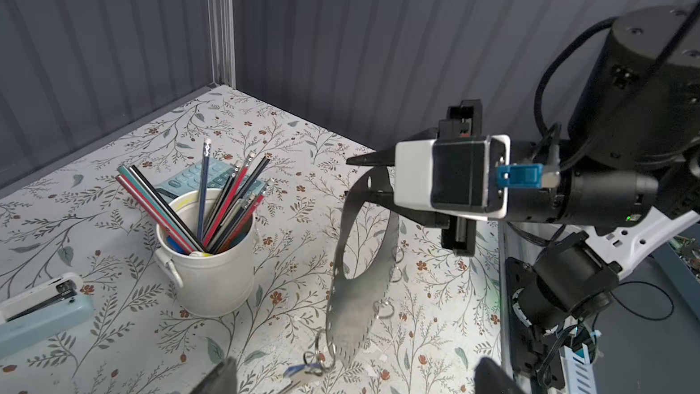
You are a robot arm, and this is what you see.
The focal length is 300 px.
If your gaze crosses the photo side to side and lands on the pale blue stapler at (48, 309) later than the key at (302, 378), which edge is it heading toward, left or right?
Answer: Left.
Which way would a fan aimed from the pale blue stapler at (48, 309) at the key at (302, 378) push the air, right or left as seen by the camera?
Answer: Right.
